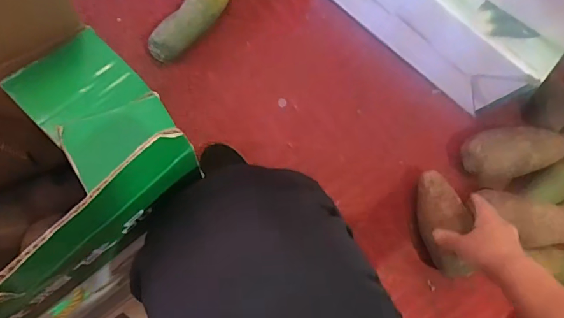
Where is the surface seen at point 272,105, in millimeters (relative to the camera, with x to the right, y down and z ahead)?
(-17, -86, 693)

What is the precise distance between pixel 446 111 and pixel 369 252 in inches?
10.66

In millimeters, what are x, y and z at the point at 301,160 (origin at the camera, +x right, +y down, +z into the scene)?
(29, 4, 680)

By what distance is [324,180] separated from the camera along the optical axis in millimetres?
684

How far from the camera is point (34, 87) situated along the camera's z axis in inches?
10.30

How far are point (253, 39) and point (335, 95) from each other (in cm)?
16.4

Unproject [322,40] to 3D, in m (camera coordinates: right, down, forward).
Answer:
(0.065, -0.197, 0.729)

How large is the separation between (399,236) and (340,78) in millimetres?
275

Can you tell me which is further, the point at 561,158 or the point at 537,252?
the point at 561,158

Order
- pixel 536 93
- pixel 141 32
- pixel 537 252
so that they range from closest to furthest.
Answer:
1. pixel 537 252
2. pixel 141 32
3. pixel 536 93

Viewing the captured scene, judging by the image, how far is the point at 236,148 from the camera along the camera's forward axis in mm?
678

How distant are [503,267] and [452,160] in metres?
0.291

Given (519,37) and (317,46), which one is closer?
(519,37)

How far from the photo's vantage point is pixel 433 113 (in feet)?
2.399

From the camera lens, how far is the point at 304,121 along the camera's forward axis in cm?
69.2

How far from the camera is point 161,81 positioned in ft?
2.272

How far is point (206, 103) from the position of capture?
0.681m

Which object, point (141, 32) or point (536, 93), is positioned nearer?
point (141, 32)

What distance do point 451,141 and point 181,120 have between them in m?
0.444

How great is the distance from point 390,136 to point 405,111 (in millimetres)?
50

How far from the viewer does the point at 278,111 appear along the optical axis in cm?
69.0

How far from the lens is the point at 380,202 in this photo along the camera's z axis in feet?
2.277

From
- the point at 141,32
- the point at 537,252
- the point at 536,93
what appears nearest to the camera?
the point at 537,252
